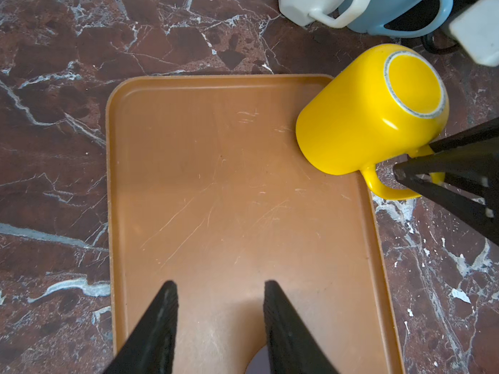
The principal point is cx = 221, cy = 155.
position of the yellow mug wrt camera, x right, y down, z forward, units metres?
0.112, -0.028, 0.173
